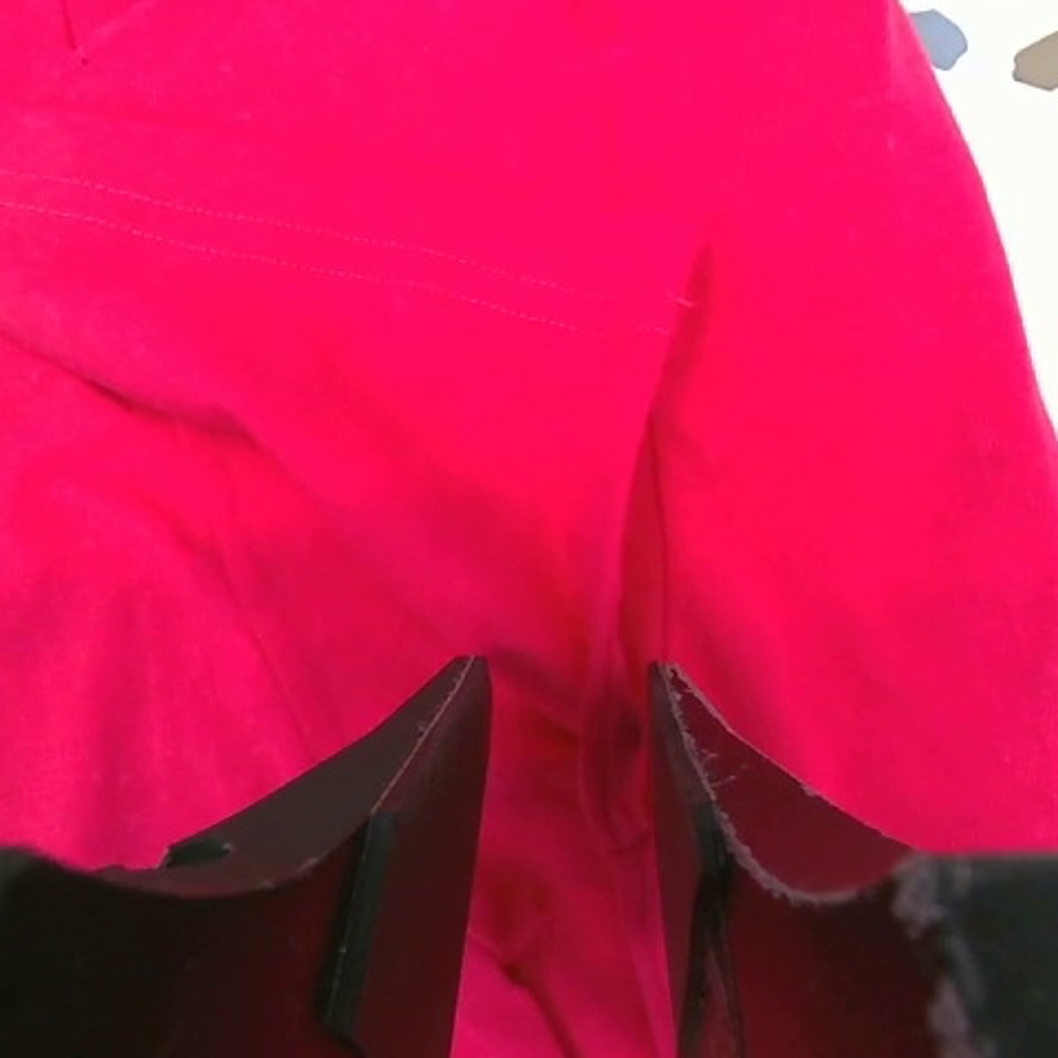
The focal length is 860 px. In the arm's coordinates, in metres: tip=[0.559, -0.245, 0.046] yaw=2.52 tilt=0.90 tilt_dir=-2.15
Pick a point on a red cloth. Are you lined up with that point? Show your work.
Red cloth: at (351, 342)
Spot straight below the gripper: (575, 666)
Gap right in the picture ≈ -0.045 m
Gap up in the picture ≈ 0.064 m
Picture right, in the arm's axes = (cos(yaw), sin(yaw)) = (cos(2.52), sin(2.52)) = (-0.813, 0.582)
Picture up, in the arm's axes = (-sin(yaw), cos(yaw)) = (-0.582, -0.813)
Move = gap right × picture right + gap up × picture up = -0.045 × (-0.813, 0.582) + 0.064 × (-0.582, -0.813) = (-0.001, -0.078) m
Goal = tip + move = (0.559, -0.245) + (-0.001, -0.078) = (0.558, -0.323) m
Distance to move = √((-0.001)² + (-0.078)²) = 0.078 m
Lined up (within 0.02 m)? 0.078 ≥ 0.02, so no
